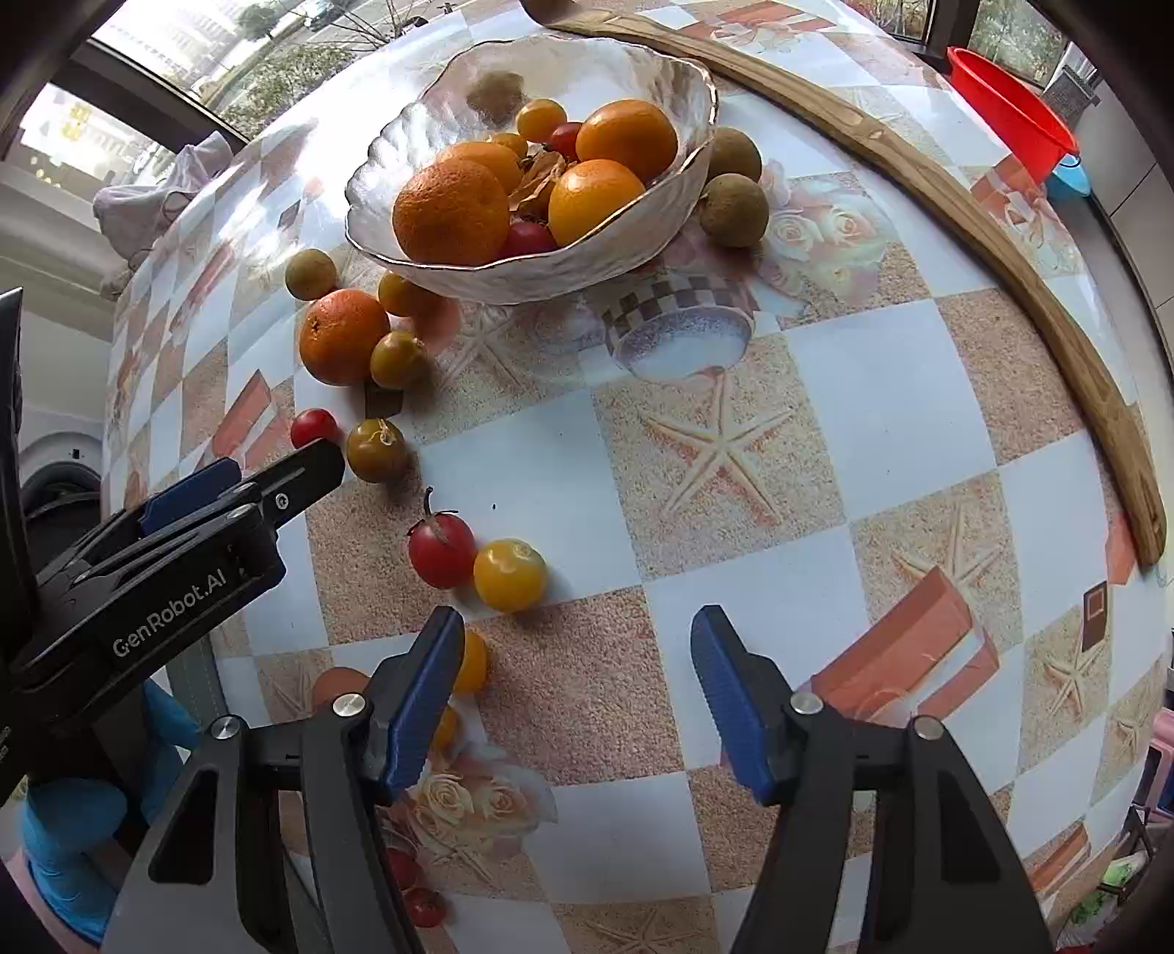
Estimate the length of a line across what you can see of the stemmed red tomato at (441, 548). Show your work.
Physical size ≈ 2.4 cm
Edge pixels: (416, 523), (471, 578)
Apparent size = √((471 - 416)² + (578 - 523)²) = 78 px
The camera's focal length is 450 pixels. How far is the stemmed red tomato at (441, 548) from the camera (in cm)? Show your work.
Distance from the camera = focal length · physical size / apparent size = 450 · 2.4 / 78 = 13.8 cm
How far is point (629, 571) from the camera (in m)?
0.134
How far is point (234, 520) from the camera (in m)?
0.084
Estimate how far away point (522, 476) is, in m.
0.145
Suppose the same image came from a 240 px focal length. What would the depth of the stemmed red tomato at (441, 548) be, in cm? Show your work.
Distance from the camera = focal length · physical size / apparent size = 240 · 2.4 / 78 = 7.4 cm
